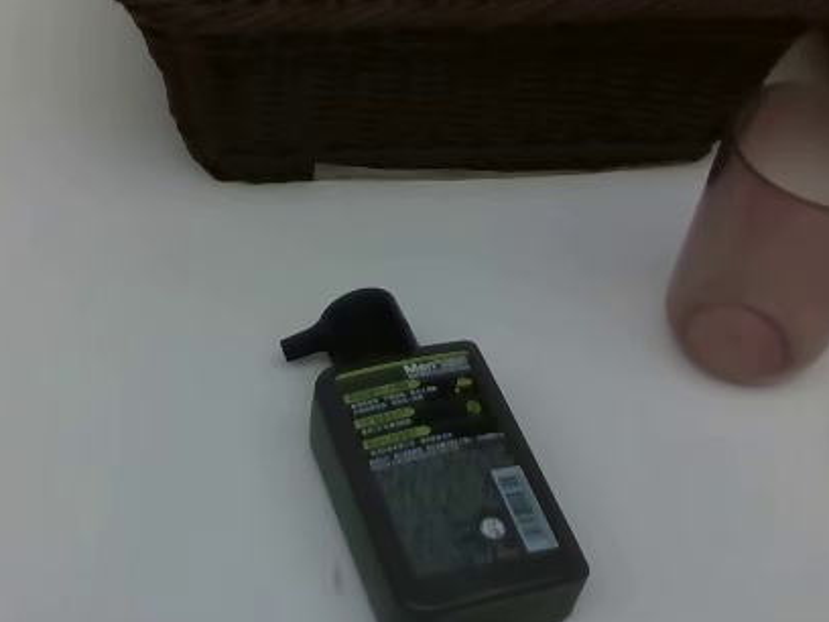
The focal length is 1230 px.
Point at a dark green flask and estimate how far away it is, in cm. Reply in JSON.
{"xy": [439, 496], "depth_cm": 39.5}
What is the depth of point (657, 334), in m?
0.498
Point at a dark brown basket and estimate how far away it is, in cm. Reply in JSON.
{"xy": [482, 68], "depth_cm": 48.4}
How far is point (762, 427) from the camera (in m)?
0.471
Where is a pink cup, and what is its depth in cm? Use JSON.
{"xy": [791, 230], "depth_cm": 41.2}
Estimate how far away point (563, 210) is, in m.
0.539
